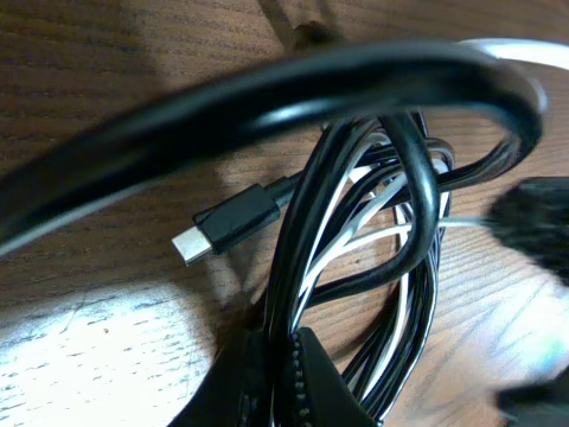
Input: Depth to the surface at (356, 240), please.
Output: roughly 14.1 cm
Input: Which is the far one, the silver-tipped plug located at (215, 233) or the surface at (548, 161)?
Output: the surface at (548, 161)
Input: is the surface at (266, 160) further away than 8 cm from cam
Output: yes
Input: Depth reading at the surface at (323, 357)?
Output: roughly 7.6 cm
Input: Going by depth from the camera, is the surface at (27, 338) the nearer one relative to the surface at (318, 336)?
Output: yes
Input: Report the point-to-point distance between the silver-tipped plug located at (215, 233) and the surface at (27, 338).
Output: roughly 5.0 cm
